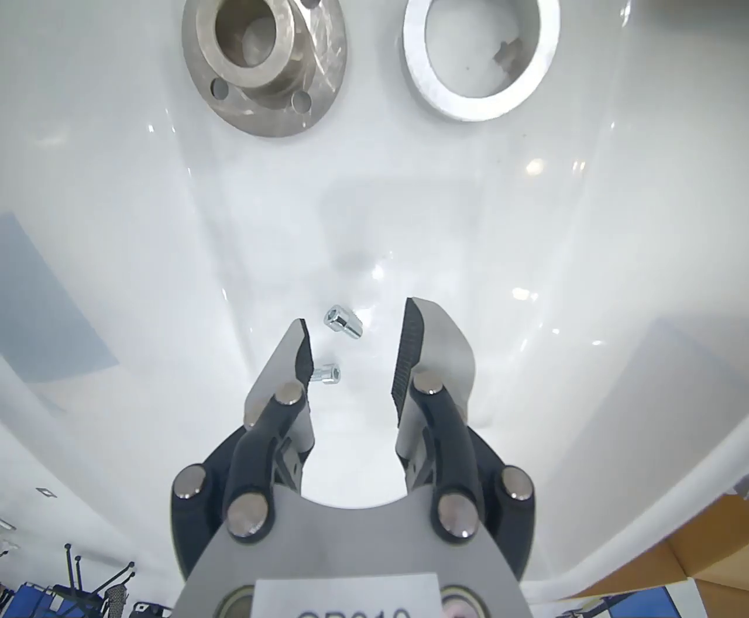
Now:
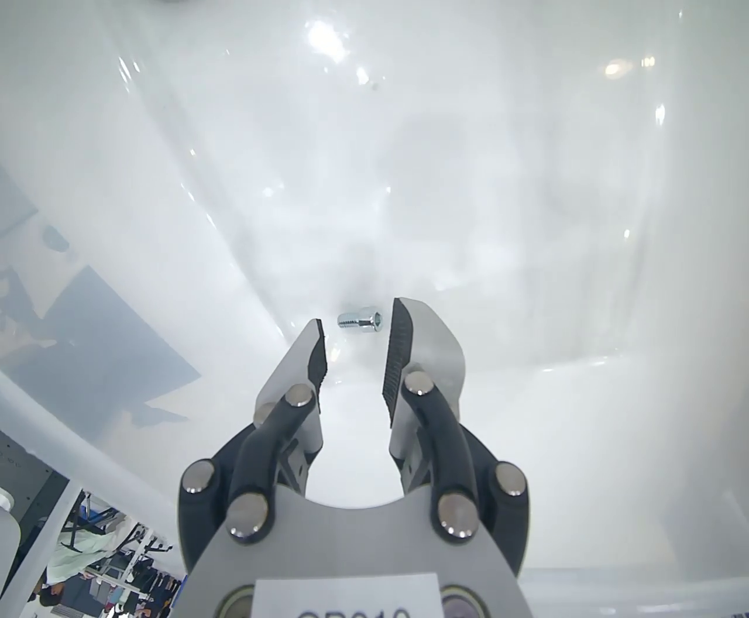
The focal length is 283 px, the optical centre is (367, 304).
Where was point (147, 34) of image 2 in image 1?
[215, 130]
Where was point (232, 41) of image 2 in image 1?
[293, 170]
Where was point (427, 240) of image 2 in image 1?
[392, 331]
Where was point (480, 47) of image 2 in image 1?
[458, 234]
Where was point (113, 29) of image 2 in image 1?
[179, 109]
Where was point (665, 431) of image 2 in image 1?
hidden
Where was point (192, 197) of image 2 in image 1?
[206, 257]
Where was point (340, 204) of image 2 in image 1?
[337, 295]
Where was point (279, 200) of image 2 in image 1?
[288, 280]
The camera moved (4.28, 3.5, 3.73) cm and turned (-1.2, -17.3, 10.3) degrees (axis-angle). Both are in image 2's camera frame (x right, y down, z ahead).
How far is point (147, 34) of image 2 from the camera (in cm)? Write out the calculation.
Match in image 1: (215, 130)
Lens distortion: too large to triangulate
Depth: about 9.5 cm
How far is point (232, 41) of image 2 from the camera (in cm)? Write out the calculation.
Match in image 1: (293, 170)
Lens distortion: too large to triangulate
Depth: about 9.4 cm
